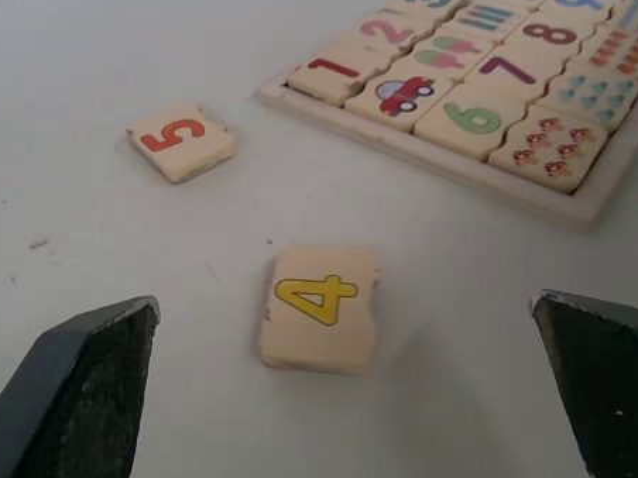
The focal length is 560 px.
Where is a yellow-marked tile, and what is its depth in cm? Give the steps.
Location: (179, 141)
Edges: (148, 158), (219, 122)
Size in pixels = sqrt((219 - 148)^2 + (158 - 122)^2) = 80 px
Actual size ≈ 2.8 cm
Distance = focal length * actual size / size in pixels = 560 * 2.8 / 80 = 19.6 cm
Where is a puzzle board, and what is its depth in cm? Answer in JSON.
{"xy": [582, 43], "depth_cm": 22.0}
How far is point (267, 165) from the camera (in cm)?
18.6
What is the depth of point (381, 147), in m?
0.188
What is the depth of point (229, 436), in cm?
12.2
